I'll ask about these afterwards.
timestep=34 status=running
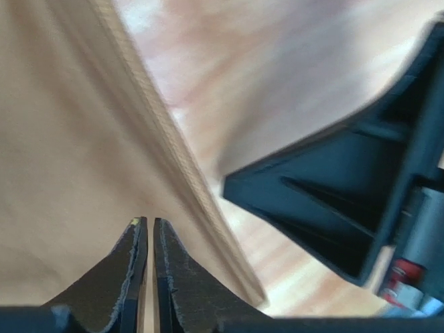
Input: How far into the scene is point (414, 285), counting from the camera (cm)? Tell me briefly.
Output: 16.7 cm from the camera.
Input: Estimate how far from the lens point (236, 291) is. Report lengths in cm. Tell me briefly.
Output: Around 27.4 cm.
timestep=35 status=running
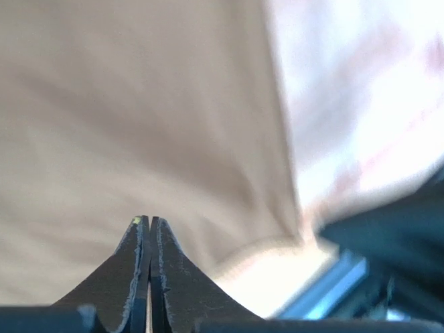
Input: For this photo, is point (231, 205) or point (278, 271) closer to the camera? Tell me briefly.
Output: Point (231, 205), by the look of it.
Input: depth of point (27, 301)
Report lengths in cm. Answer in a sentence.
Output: The camera is 20.6 cm from point (27, 301).
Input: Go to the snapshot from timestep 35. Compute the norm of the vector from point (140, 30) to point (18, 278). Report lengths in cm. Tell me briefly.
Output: About 13.4 cm apart.
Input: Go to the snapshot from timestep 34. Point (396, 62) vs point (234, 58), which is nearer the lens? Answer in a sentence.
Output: Point (234, 58) is closest.
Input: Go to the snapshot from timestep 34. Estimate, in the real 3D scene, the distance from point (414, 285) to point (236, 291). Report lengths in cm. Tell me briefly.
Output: Somewhere around 12.7 cm.
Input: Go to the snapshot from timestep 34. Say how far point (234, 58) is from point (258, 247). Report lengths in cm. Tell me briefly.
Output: Roughly 11.7 cm in a straight line.
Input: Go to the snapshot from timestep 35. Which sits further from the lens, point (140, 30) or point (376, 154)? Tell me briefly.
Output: Looks like point (376, 154).
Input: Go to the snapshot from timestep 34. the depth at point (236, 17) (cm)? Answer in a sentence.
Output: The depth is 20.8 cm.
